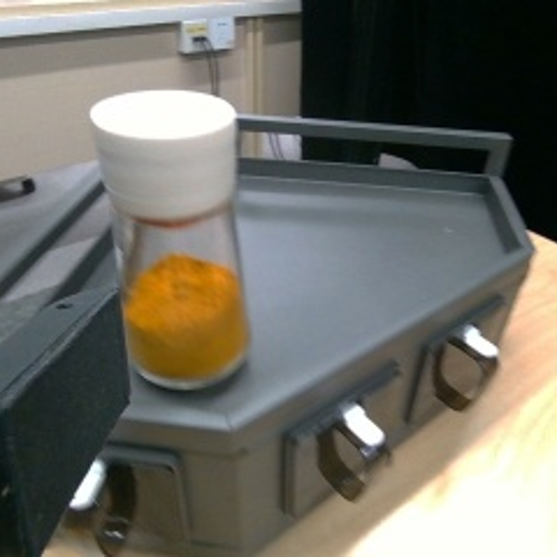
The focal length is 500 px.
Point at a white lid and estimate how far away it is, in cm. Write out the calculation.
Pixel: (161, 131)
Edge pixels: (98, 154), (235, 154)
Size in the image = 235 − 98 = 137 px
Actual size ≈ 5.0 cm
Depth = focal length × actual size ÷ size in the image = 500 × 5.0 ÷ 137 = 18.2 cm
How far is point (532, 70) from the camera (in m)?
1.081
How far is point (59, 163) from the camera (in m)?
1.535
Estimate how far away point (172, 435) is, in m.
0.218
